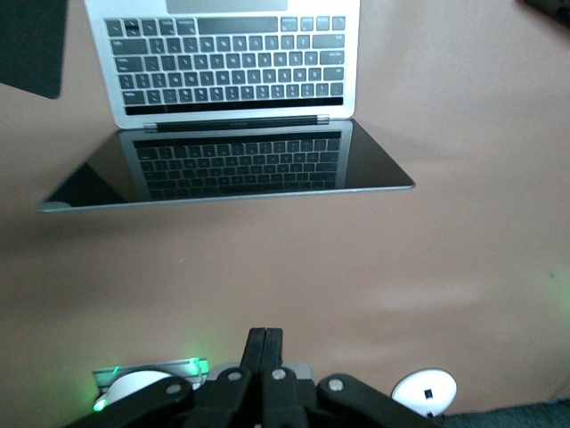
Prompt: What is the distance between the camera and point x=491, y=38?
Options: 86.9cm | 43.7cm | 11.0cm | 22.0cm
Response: 43.7cm

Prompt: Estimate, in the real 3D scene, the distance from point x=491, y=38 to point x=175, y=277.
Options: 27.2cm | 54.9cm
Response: 54.9cm

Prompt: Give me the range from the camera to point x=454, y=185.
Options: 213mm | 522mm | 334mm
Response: 522mm

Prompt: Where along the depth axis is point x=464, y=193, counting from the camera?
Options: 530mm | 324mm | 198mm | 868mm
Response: 530mm

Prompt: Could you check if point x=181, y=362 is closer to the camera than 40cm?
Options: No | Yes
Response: No

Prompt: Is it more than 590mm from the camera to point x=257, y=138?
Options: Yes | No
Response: No

